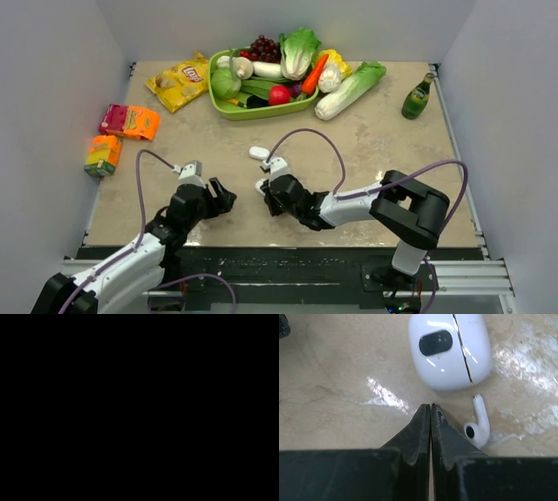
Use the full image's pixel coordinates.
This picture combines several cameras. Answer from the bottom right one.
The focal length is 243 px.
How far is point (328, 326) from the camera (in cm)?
17.2
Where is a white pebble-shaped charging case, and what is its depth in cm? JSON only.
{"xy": [450, 342], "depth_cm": 13.0}
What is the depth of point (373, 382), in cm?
16.4
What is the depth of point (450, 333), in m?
0.130
